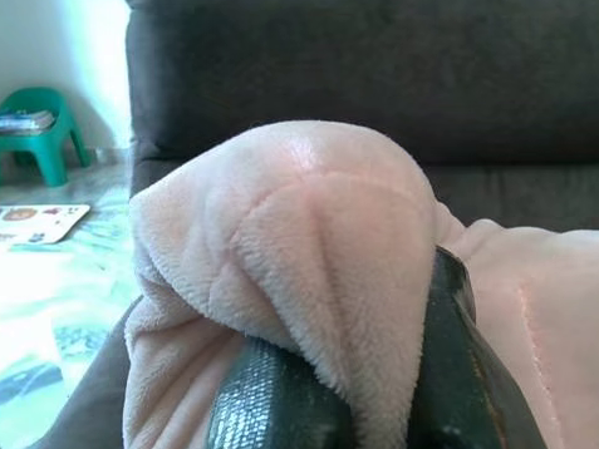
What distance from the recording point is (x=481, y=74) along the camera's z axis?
551mm

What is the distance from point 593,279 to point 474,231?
32 millimetres

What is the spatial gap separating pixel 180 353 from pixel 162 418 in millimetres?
14

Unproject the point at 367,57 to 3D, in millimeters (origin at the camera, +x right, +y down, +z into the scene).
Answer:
(73, -181, 547)

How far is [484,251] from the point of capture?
120mm

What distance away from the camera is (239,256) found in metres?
0.06

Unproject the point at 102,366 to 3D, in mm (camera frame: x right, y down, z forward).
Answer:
(-214, 155, 551)

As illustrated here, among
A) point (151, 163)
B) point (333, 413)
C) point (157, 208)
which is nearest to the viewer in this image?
point (333, 413)

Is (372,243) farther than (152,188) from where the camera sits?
No

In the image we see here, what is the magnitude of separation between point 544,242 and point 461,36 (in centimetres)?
48.4

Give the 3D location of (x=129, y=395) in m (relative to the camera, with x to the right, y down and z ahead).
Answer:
(-0.036, 0.037, 0.108)

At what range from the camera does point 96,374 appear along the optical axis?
54.2 centimetres

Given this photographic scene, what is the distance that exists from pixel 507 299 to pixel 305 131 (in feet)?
0.19

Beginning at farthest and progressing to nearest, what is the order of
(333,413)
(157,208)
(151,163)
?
(151,163), (157,208), (333,413)

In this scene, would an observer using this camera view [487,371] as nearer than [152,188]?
Yes

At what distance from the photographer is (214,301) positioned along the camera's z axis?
0.213ft

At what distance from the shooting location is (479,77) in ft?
1.81

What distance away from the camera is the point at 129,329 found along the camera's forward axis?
110mm

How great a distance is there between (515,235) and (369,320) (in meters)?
0.09

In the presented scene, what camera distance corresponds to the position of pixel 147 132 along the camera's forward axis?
61.6 centimetres

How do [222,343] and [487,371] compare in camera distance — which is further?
[222,343]

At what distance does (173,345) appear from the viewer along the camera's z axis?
0.10 meters

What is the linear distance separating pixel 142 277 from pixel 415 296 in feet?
0.19
